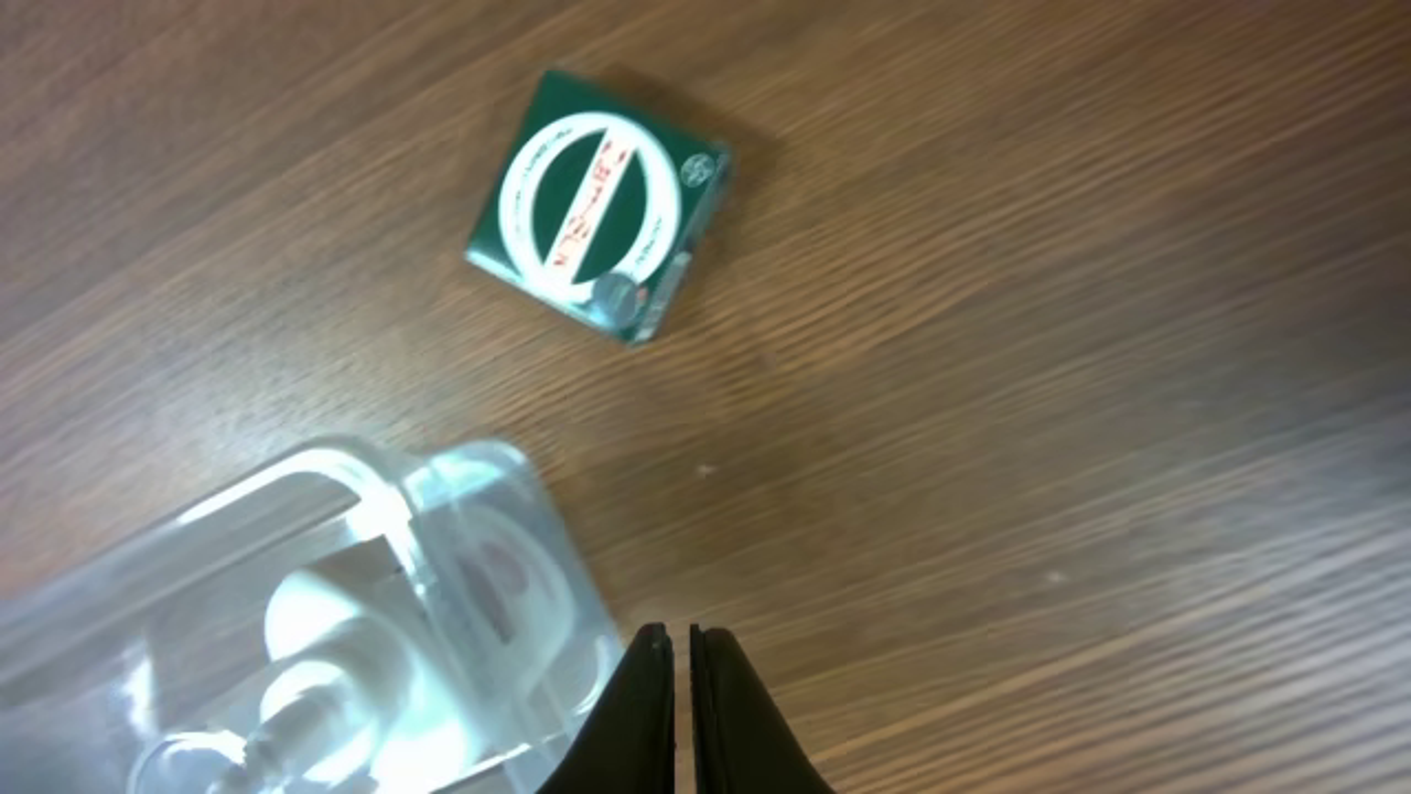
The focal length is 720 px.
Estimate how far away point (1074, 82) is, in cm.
21.7
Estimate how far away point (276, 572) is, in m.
0.273
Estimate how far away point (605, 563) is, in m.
0.253
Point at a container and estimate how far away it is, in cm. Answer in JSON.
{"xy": [199, 640], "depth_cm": 28.1}
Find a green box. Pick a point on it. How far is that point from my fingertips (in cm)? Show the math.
Where the fingertips would meet: pixel (697, 658), depth ≈ 9.5 cm
Green box: pixel (609, 186), depth ≈ 21.5 cm
Forward = object depth − fingertip depth = 21.5 − 9.5 = 12.0 cm
Right of the fingertips ≈ -2.7 cm
Down from the fingertips ≈ -9.8 cm
Total distance = √(forward² + right² + down²) = √(12.0² + (-2.7)² + (-9.8)²) = 15.7 cm
